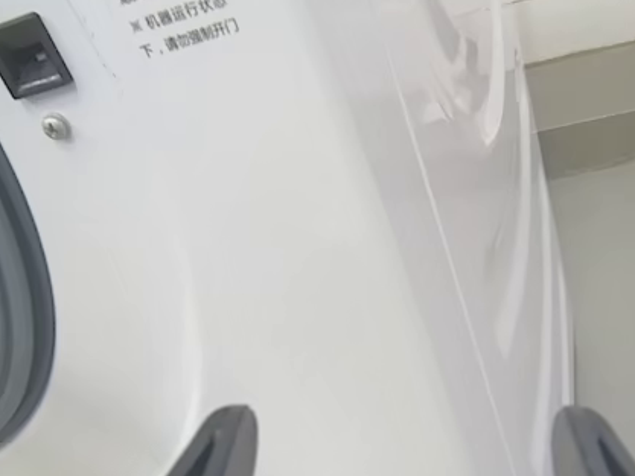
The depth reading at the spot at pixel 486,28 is 0.383 m.
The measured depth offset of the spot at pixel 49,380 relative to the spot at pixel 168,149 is 0.098 m.
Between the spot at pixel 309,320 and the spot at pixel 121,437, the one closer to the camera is the spot at pixel 309,320.
